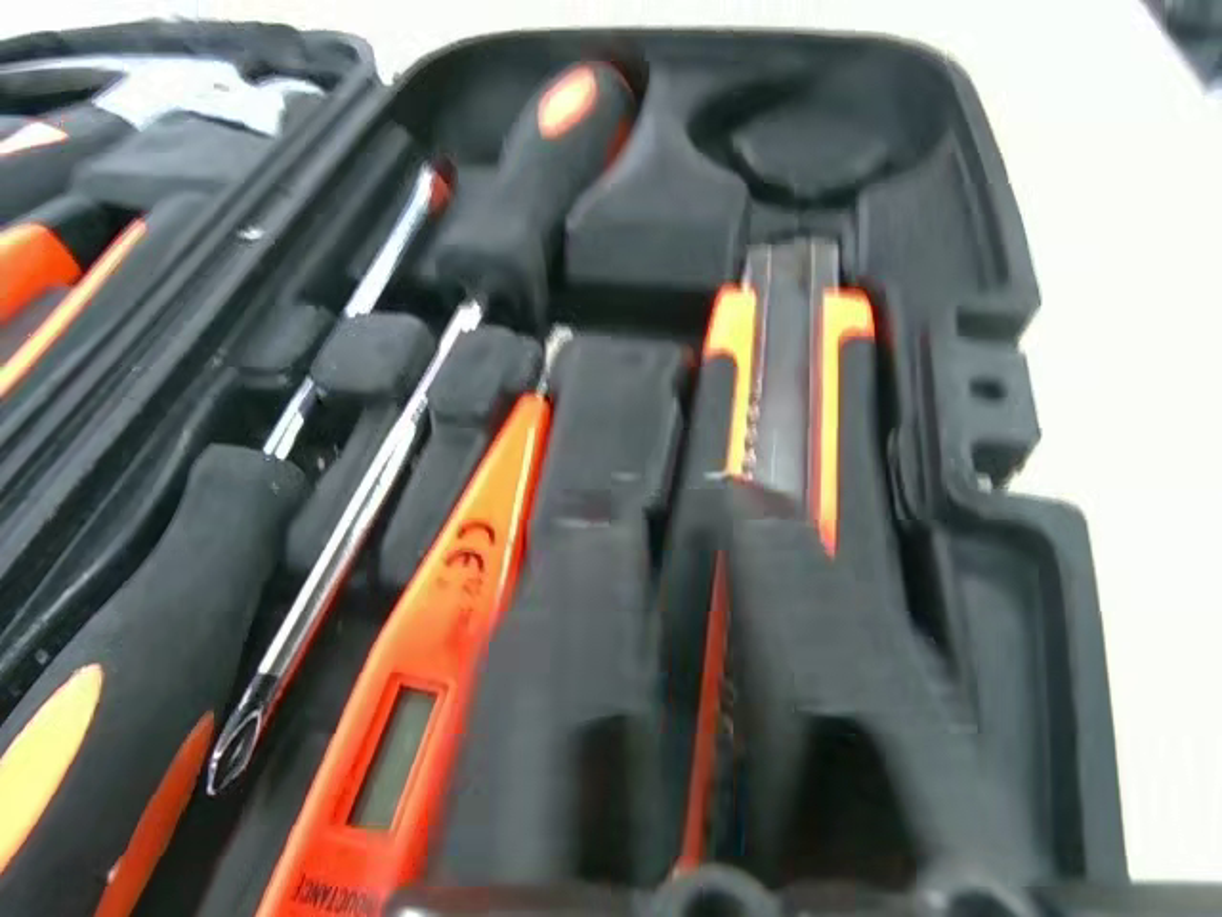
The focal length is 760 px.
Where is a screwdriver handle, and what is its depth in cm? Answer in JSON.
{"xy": [104, 746], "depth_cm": 9.3}
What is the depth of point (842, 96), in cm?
18.5
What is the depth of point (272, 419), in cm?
13.7
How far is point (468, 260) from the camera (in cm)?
14.6
